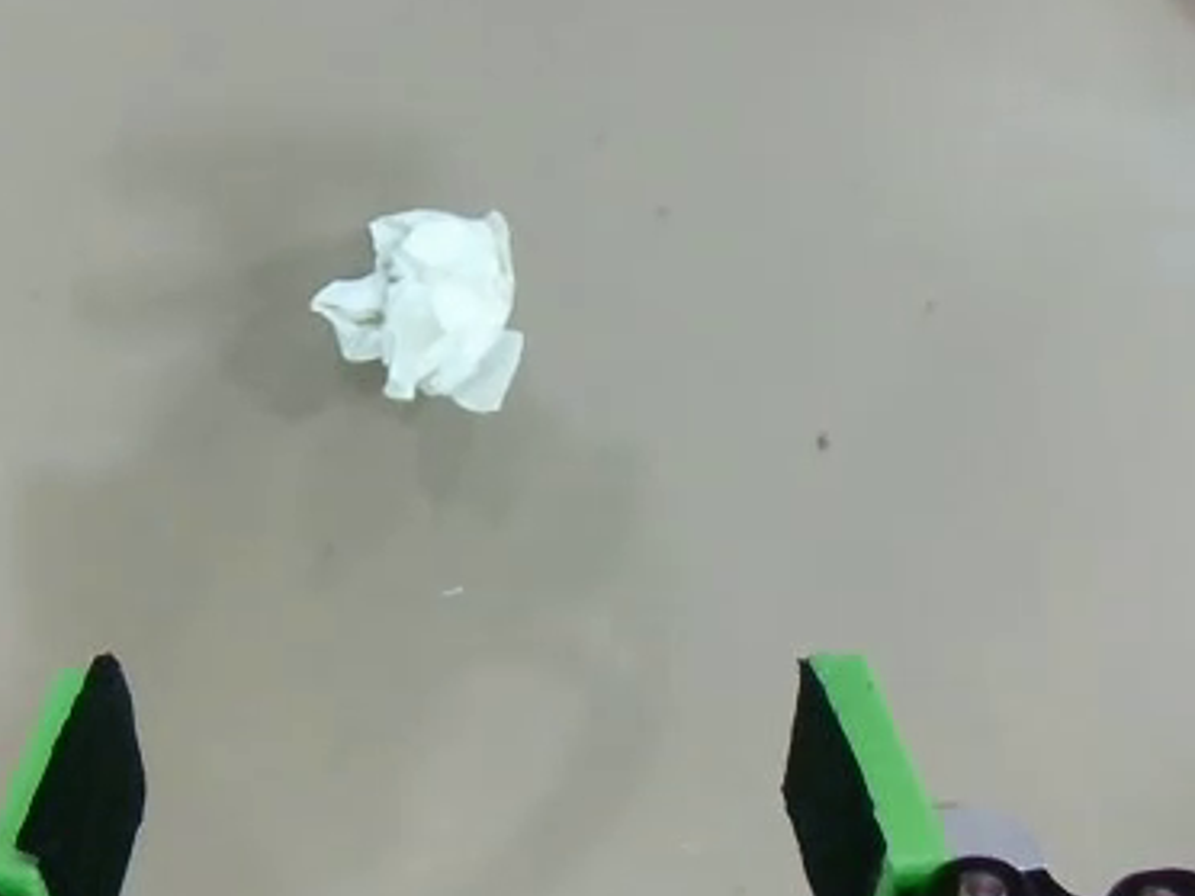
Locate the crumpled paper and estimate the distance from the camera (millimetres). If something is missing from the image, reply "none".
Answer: (419, 303), 267 millimeters
